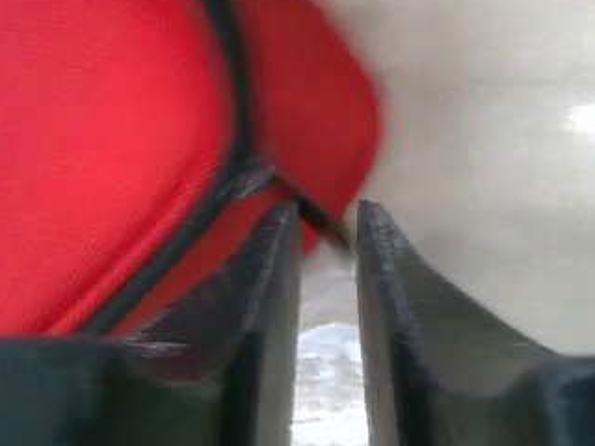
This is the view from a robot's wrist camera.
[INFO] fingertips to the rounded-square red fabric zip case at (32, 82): 8.2 cm.
